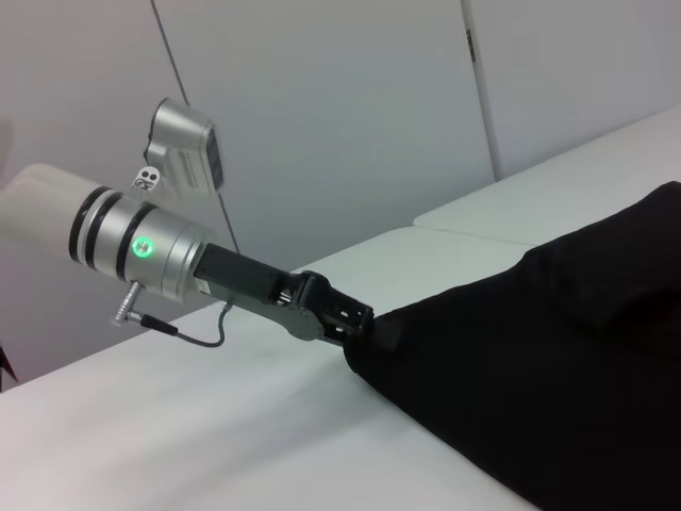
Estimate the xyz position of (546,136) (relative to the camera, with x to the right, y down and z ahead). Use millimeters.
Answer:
(306, -184, 996)

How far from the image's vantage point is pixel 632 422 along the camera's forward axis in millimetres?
346

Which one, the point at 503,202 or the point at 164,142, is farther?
the point at 503,202

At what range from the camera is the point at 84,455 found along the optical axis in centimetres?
48.5

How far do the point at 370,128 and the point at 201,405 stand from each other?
20.19 inches

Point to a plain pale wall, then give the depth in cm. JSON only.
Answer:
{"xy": [341, 95], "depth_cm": 87.9}

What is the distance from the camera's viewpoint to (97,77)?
81.7cm

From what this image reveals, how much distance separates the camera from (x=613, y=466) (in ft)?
1.043

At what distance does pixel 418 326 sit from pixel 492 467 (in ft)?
0.605

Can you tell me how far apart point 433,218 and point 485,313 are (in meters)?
0.348

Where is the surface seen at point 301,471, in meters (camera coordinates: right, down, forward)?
(-0.027, 0.130, 0.392)

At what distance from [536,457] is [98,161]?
691 millimetres

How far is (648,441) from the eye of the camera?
0.329 metres

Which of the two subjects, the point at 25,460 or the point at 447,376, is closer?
the point at 447,376

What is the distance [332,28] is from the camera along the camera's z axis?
0.854m

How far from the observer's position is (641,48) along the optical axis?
40.05 inches

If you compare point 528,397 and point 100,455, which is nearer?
point 528,397

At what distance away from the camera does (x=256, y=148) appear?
2.820 feet
